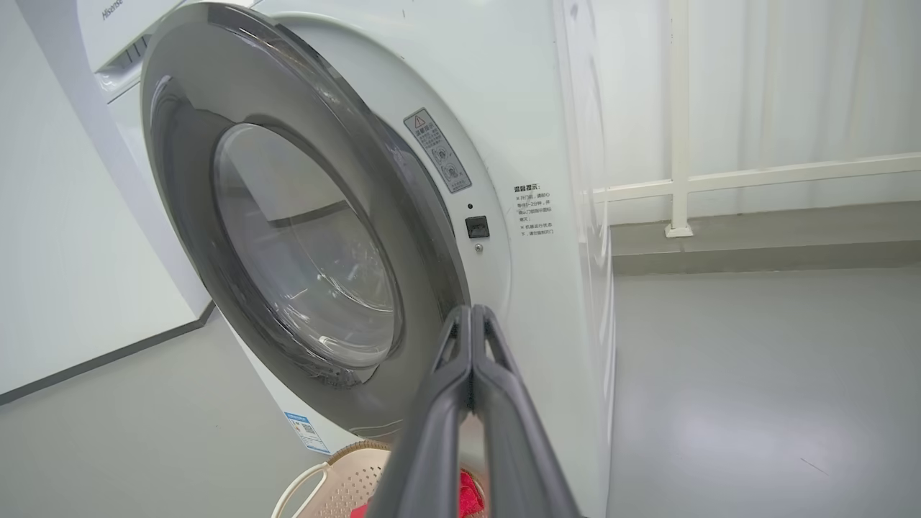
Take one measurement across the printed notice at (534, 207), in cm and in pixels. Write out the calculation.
Actual size ≈ 4.7 cm
Opposite edges: (532, 183), (537, 236)
Size in the image = √((537 − 532)² + (236 − 183)²) = 53 px
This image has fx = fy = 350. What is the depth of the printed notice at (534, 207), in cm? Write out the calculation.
Distance from the camera = focal length × actual size ÷ size in the image = 350 × 4.7 ÷ 53 = 31.0 cm
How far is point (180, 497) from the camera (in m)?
0.719
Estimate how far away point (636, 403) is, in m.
0.644
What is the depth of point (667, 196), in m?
1.044
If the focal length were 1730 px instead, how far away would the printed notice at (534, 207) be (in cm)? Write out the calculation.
Distance from the camera = focal length × actual size ÷ size in the image = 1730 × 4.7 ÷ 53 = 153.4 cm
